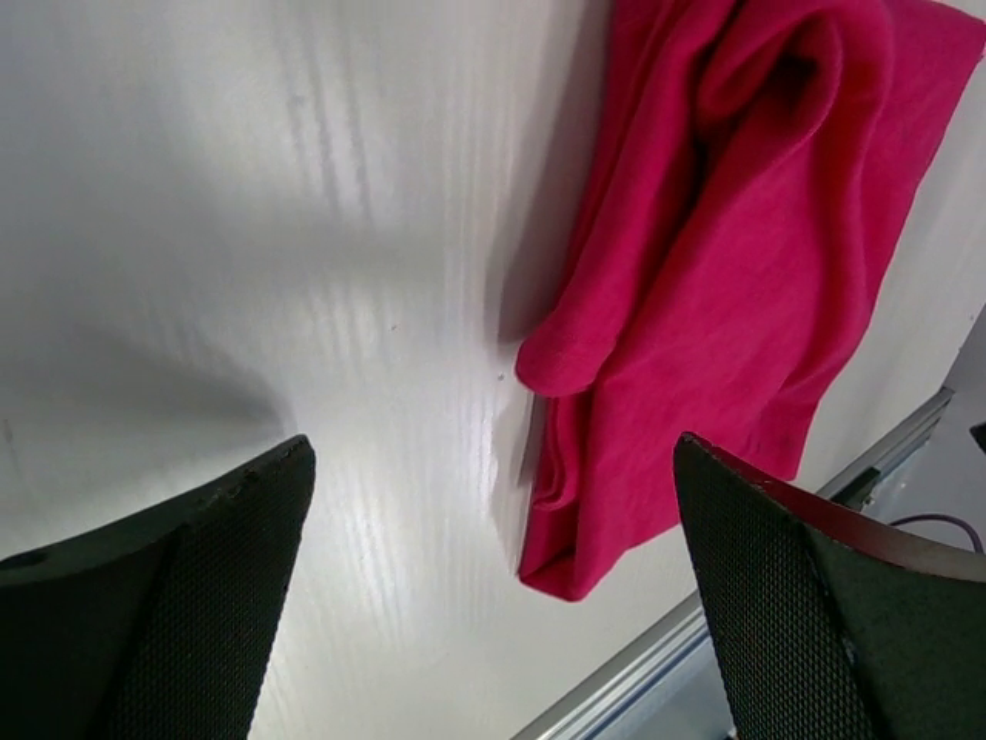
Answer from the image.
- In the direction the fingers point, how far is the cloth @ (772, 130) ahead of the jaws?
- It's 6.0 centimetres.
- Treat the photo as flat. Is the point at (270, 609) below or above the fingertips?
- In the photo, the point at (270, 609) is below the fingertips.
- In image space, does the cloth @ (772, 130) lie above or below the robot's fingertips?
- The cloth @ (772, 130) appears above the robot's fingertips in the photo.
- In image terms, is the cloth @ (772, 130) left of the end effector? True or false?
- false
